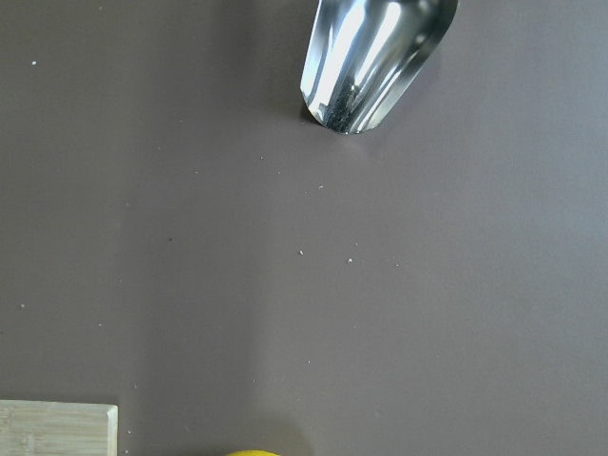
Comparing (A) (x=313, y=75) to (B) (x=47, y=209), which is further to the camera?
(B) (x=47, y=209)

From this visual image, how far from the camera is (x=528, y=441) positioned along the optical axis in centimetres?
34.9

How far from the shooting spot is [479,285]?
0.352 meters

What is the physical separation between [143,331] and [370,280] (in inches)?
7.40

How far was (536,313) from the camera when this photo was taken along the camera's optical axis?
0.351 metres

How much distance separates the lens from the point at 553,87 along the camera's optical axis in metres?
0.354

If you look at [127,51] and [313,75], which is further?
[127,51]

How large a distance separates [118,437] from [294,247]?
0.688ft

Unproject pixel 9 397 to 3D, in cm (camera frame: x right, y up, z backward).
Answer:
(-24.2, -14.0, -35.7)

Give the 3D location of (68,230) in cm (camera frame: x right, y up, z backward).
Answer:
(-19.2, -0.3, -35.8)

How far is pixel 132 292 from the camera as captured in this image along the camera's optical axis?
356mm

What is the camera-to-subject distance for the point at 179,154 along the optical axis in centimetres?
35.7

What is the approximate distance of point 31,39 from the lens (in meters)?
0.361

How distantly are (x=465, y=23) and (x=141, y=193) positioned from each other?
0.978ft

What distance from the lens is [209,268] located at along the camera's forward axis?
1.166 feet

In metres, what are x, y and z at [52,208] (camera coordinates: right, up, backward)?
(-0.206, 0.015, -0.358)

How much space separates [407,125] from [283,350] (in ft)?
0.678

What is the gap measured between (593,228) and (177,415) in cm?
36.7

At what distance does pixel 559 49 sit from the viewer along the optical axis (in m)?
0.355

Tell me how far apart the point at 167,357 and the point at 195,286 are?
62 mm
